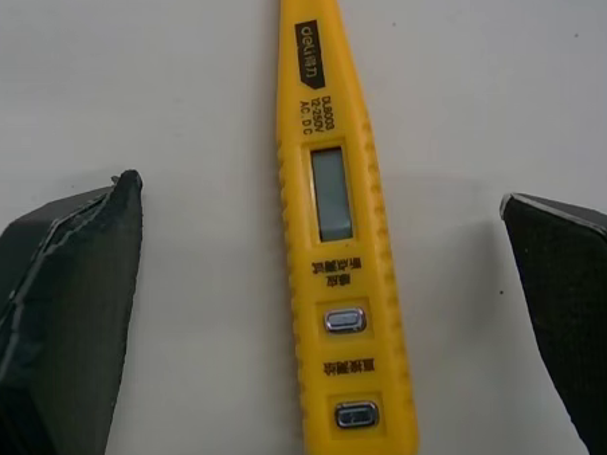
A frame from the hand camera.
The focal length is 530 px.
[request] Please give distance of pixel (x=222, y=243) from pixel (x=222, y=274). Use centimetres. Just the number.
[reply] 0.6
[request] What's the camera's distance to pixel (x=316, y=203) (centimetres)? Just the number.
[reply] 10.1
[request] Please verify whether the lens is less than 5.5 cm from pixel (x=163, y=226). (yes/no)
[reply] No.
[request] Give an estimate of the distance between pixel (x=316, y=203) and pixel (x=333, y=320). Use centimetres. Just the number.
[reply] 2.2
